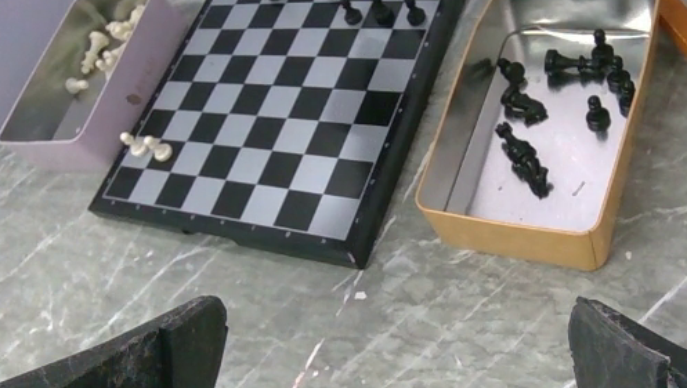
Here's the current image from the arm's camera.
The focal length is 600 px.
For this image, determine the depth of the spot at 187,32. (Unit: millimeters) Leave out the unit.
665

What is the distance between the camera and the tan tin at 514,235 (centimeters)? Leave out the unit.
34.8

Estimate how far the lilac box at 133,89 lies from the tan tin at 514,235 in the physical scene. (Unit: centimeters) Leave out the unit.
41.6

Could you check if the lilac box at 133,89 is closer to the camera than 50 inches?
Yes.

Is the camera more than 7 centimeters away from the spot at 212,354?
Yes.

